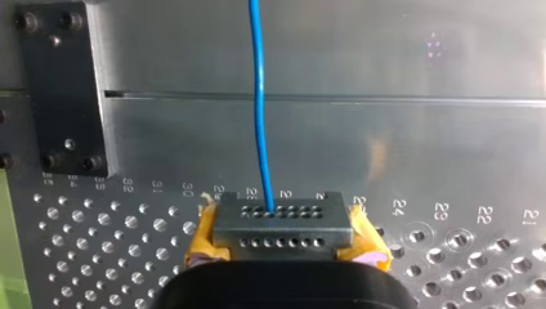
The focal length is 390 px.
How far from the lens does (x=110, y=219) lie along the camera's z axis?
0.825ft

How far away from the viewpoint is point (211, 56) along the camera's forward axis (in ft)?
0.669

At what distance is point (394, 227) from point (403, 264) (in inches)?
0.86

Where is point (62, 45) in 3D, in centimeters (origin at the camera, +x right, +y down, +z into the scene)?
(-12.0, -6.7, 21.9)

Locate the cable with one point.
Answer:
[259, 110]

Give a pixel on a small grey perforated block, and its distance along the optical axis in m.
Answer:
(283,223), 0.114 m

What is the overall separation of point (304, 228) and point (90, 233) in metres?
0.198

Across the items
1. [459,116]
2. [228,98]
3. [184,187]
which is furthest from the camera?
[184,187]

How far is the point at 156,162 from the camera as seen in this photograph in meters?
0.230

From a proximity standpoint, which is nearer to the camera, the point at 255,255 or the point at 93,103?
the point at 255,255

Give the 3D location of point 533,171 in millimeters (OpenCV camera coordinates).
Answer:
(120, 3, 180)

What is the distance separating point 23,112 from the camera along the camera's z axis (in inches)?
9.62

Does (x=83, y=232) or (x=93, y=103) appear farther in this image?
(x=83, y=232)

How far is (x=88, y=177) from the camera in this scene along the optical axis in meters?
0.246

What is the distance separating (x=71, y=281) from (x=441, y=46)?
0.902 feet

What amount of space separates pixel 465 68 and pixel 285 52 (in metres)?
0.084

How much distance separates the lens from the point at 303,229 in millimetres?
112

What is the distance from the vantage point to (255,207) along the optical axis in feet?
0.402

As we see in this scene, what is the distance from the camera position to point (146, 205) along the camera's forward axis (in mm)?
242

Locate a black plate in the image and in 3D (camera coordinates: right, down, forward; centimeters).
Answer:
(61, 90), at (-12.5, -4.4, 22.8)
